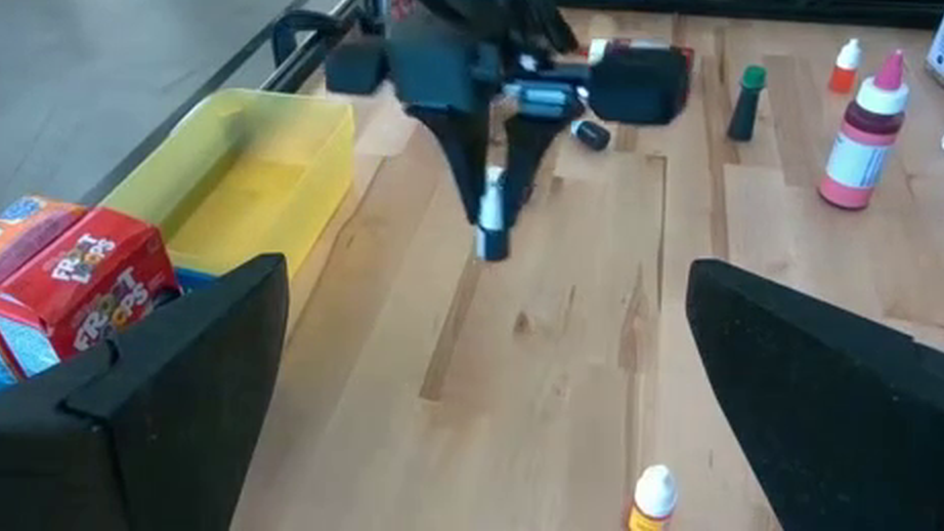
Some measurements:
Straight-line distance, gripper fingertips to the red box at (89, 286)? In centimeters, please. 25.7
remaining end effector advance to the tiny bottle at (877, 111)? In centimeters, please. 28.1
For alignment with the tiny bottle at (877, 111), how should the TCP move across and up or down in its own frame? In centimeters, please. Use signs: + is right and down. [25.4, 4.4]
